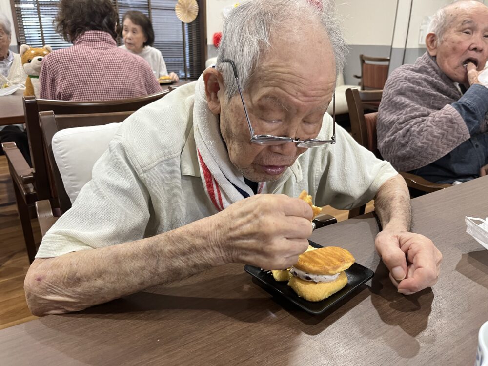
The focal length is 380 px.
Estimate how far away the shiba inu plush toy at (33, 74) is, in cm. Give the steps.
Edge pixels: (40, 47), (37, 98)
Real size ≈ 34.7 cm
Size in pixels = √((40 − 37)² + (98 − 47)²) = 51 px
Distance from the camera = focal length × real size / size in pixels = 380 × 34.7 / 51 = 258.5 cm
